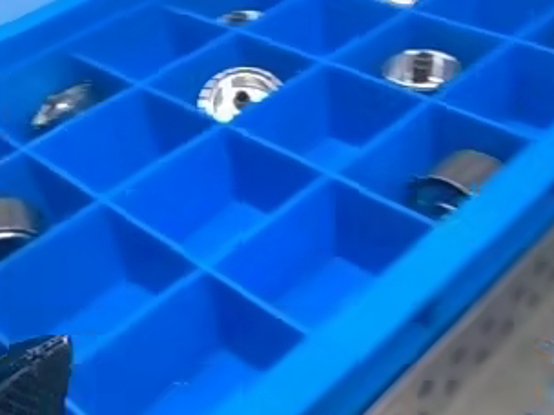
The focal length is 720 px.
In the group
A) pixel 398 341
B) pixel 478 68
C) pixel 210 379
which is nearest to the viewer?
pixel 398 341

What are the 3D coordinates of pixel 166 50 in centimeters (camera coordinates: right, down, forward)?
(-5.8, -8.1, 38.1)

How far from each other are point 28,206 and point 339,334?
0.477 ft

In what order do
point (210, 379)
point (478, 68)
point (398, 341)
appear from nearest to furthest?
1. point (398, 341)
2. point (210, 379)
3. point (478, 68)

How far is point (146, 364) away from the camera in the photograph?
230mm

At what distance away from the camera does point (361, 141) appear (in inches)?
12.92

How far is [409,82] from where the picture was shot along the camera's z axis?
34.0 cm

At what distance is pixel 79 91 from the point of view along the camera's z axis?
0.335 meters

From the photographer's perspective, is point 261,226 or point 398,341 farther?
point 261,226

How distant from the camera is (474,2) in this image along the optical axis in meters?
0.389

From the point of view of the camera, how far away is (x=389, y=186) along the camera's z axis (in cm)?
29.2

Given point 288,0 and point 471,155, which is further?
point 288,0

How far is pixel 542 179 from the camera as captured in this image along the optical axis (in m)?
0.232

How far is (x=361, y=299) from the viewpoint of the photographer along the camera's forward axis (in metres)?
0.195

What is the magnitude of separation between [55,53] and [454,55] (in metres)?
0.184

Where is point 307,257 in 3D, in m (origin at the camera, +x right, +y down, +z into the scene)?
(0.011, 0.019, 0.275)

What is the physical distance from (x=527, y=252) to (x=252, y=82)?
0.495 ft

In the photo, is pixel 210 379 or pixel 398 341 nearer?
pixel 398 341

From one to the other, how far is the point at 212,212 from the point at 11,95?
107 millimetres

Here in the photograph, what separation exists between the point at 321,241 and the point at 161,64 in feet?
0.508

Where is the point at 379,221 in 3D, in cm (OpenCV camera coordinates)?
(3.7, 0.5, 26.3)

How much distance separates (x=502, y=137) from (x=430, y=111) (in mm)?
30

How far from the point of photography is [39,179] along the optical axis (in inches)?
11.03
